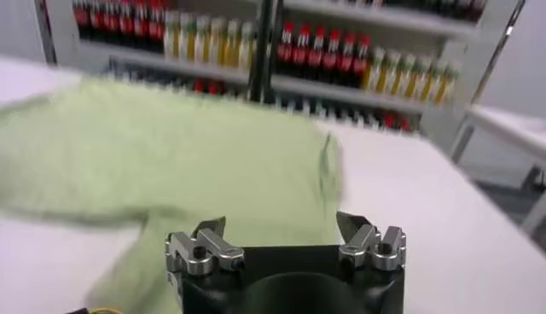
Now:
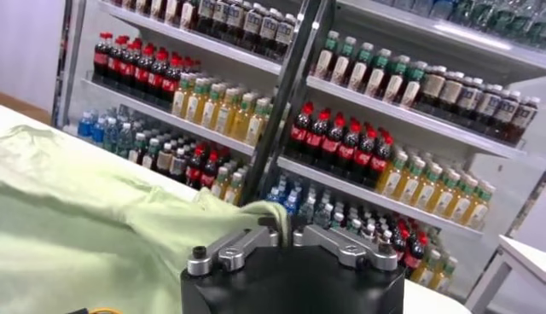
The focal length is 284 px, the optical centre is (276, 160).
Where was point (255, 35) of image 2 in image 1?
out of view
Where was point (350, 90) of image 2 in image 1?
[324, 3]
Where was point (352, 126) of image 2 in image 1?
[332, 35]
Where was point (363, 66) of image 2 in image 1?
out of view
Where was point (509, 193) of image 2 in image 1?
[472, 68]
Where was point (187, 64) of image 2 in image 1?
[166, 5]
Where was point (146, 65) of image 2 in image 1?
[128, 13]
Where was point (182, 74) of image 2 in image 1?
[165, 14]
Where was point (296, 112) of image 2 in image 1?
[279, 31]
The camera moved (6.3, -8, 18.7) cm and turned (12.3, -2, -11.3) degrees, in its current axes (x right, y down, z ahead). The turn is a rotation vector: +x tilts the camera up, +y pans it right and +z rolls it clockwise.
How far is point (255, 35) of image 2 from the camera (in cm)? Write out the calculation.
Match in image 1: out of view, so can't triangulate
Depth ≈ 116.8 cm
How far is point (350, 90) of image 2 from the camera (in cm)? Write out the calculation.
Match in image 1: (324, 3)
Lens distortion: small
With the camera's turn undone = (324, 3) rotated by (-12.3, 2, 11.3) degrees = (352, 86)
Disparity in y = 86 - 90 = -4 px, too small to triangulate
Depth ≈ 110.9 cm
